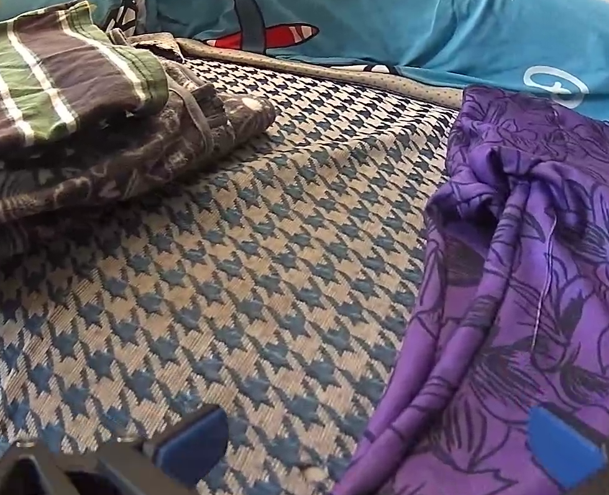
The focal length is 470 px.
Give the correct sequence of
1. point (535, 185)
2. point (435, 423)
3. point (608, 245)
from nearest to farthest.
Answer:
point (435, 423), point (608, 245), point (535, 185)

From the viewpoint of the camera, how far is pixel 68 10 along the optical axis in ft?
1.09

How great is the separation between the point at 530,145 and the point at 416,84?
0.692ft

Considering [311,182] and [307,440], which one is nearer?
[307,440]

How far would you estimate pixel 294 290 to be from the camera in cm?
25.4

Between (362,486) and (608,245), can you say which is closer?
(362,486)

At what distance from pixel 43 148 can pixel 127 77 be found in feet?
0.23

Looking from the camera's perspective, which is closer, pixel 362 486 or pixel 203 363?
pixel 362 486

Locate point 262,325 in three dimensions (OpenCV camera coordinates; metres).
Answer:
(-0.022, 0.039, 0.232)

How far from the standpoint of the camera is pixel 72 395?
0.621 feet

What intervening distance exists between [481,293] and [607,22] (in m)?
0.42

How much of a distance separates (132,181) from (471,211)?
0.708 feet

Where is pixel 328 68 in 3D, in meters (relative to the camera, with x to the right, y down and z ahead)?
(0.022, -0.207, 0.510)

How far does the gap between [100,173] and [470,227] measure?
23.7cm

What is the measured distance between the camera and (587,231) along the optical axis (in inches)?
10.05

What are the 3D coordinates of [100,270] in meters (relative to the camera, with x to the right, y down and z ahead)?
(-0.117, 0.010, 0.247)

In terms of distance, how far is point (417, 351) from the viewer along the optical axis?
0.685 feet

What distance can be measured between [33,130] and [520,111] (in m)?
0.37

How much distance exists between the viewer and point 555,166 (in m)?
0.27

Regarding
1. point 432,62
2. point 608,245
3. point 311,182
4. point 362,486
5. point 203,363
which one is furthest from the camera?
point 432,62

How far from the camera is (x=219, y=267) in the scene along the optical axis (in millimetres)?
262

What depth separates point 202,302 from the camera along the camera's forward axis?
239 millimetres

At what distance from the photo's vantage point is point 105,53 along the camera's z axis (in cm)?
28.0
